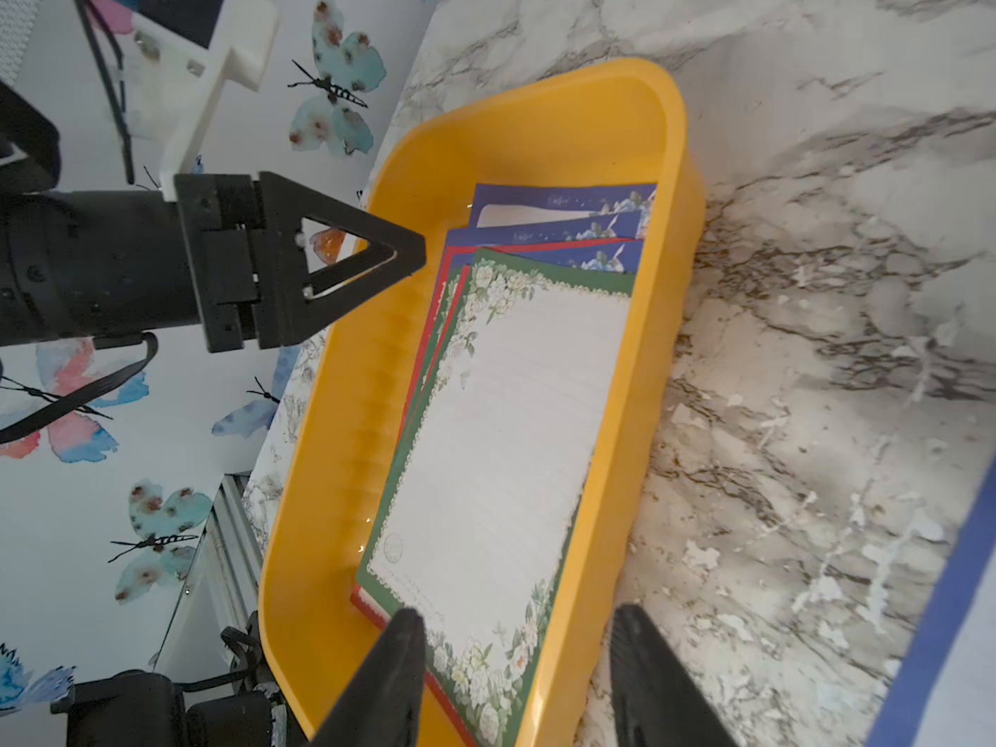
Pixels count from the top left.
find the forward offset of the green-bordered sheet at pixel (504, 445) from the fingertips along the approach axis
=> 18.6 centimeters
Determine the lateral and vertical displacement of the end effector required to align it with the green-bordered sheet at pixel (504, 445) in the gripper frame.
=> left by 0.2 centimeters, down by 8.7 centimeters
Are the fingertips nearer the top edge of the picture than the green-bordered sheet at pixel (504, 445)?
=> no
